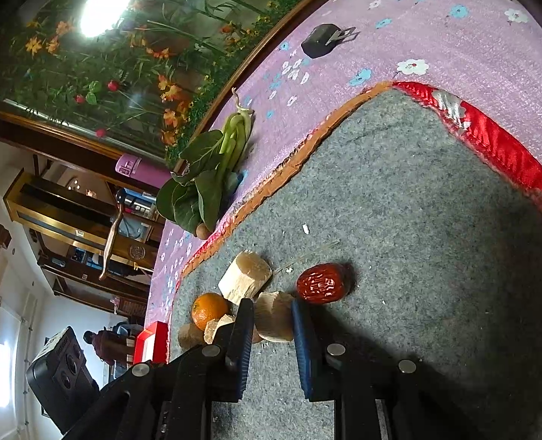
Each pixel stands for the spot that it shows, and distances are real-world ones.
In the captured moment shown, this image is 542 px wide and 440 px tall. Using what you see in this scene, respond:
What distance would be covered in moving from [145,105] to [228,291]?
1.481 meters

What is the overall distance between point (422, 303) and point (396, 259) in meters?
0.023

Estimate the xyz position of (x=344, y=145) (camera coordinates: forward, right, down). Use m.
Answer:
(0.138, 0.046, -0.049)

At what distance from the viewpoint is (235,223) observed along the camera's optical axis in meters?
0.220

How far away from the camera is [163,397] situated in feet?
0.180

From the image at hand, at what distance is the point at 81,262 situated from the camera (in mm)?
2930

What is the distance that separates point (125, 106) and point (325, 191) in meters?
1.555

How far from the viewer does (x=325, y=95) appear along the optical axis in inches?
7.83

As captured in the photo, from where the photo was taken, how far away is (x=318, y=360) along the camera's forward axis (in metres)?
0.068

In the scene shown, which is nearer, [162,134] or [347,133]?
[347,133]

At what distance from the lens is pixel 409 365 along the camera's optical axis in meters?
0.059

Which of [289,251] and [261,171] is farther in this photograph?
[261,171]

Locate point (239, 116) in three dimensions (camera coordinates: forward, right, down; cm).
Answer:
(33.9, -4.9, -16.4)

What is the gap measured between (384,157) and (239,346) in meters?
0.113

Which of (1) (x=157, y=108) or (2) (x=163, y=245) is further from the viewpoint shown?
(1) (x=157, y=108)

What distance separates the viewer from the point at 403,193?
0.095 m

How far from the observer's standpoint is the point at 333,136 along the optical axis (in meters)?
0.142
